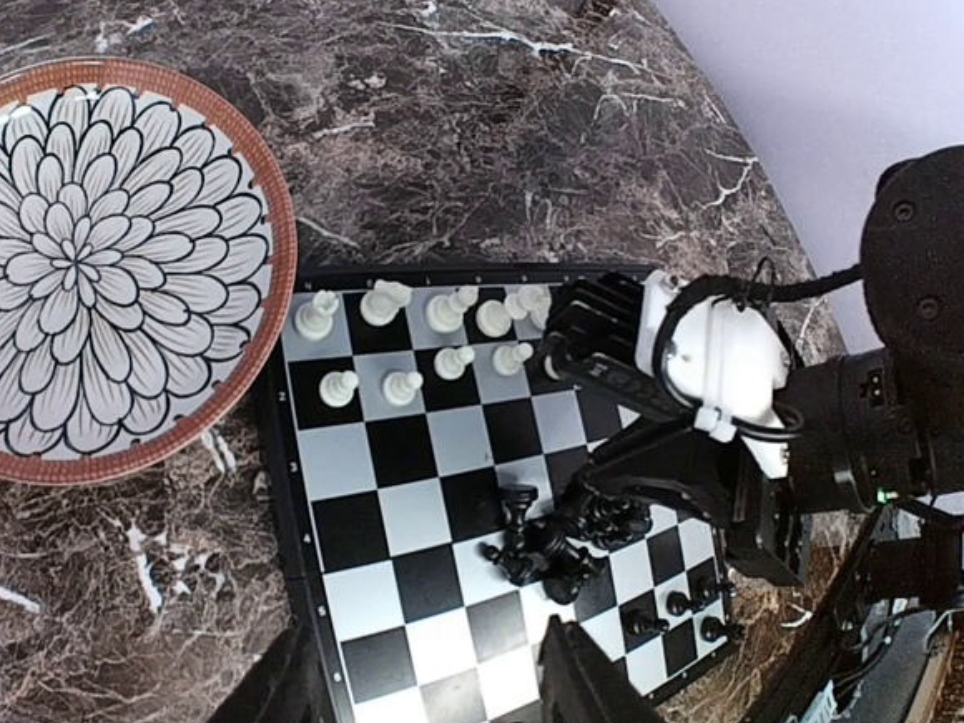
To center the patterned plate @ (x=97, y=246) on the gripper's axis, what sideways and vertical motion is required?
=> left: 15.4 cm; up: 3.5 cm
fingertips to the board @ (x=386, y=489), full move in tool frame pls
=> left: 1.8 cm; down: 7.5 cm; forward: 14.5 cm
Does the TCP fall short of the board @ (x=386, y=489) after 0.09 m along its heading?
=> yes
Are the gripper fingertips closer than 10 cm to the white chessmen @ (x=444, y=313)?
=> no
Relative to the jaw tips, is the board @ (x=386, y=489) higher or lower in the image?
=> higher
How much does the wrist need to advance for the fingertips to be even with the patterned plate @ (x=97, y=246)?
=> around 17.2 cm
